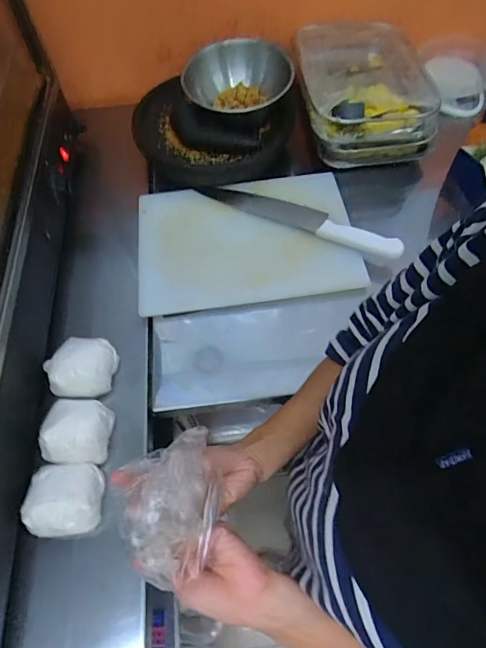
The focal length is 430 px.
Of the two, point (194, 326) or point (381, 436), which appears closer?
point (381, 436)

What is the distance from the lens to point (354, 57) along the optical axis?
30.55 inches

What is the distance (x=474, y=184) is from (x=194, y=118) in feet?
1.659

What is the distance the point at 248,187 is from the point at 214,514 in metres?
0.554

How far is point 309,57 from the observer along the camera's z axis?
2.552 ft

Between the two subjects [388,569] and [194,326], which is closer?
[388,569]

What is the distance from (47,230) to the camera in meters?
0.755

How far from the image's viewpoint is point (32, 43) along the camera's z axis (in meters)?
0.734

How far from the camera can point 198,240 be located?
0.717 meters

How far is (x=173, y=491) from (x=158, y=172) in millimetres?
572

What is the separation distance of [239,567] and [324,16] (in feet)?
3.022

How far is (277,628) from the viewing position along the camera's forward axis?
12.71 inches

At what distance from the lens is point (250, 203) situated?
73.2cm

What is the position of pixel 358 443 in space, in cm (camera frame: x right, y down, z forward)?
(8.2, 8.5, 30.1)

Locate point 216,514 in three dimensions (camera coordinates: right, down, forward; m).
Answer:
(-0.022, 0.158, 0.356)

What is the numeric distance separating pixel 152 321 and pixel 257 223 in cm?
24.0

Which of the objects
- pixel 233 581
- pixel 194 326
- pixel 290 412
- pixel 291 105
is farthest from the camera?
pixel 291 105

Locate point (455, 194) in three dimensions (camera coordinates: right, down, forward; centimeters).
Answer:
(38.4, -23.4, 77.2)

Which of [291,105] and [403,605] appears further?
[291,105]

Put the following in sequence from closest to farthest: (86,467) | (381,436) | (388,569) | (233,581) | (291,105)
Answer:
(388,569) < (381,436) < (233,581) < (86,467) < (291,105)

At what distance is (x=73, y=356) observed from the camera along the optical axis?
0.564 metres

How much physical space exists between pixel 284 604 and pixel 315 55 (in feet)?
2.757

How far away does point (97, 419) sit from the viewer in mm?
534
